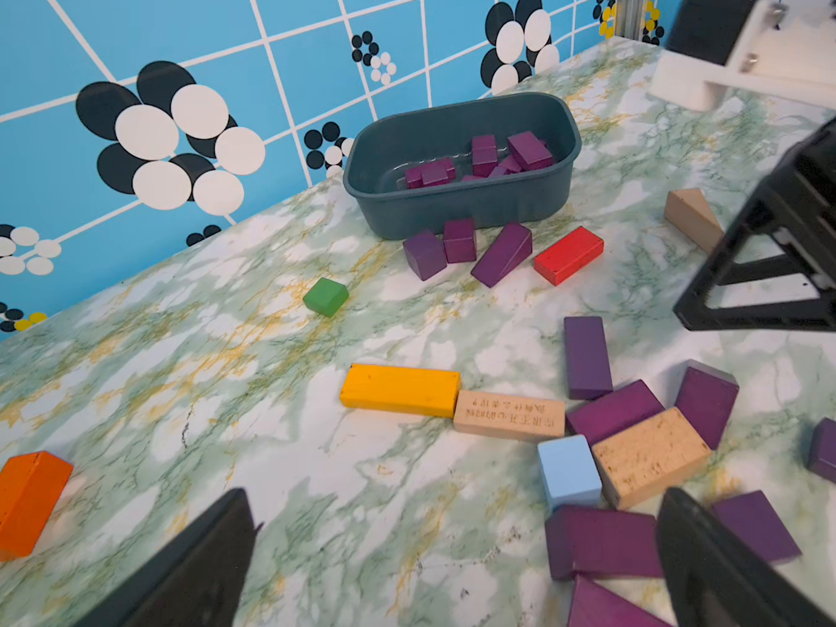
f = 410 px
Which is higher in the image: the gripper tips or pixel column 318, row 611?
the gripper tips

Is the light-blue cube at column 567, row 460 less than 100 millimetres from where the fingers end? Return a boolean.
false

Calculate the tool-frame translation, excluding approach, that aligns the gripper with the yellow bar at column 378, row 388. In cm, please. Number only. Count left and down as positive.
(5.1, 12.8)

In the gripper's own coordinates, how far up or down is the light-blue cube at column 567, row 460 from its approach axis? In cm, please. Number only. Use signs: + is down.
11.6

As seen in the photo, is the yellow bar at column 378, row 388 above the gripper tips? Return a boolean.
true

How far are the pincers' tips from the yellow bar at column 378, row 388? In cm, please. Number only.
23.0

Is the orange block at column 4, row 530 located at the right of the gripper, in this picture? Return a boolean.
false

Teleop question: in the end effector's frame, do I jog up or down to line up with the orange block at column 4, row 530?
down

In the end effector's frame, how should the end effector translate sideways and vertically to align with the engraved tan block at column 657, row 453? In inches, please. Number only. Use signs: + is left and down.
(-4.9, 4.3)

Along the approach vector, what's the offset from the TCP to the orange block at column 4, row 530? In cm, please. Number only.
11.4

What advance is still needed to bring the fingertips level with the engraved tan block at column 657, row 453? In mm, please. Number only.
110

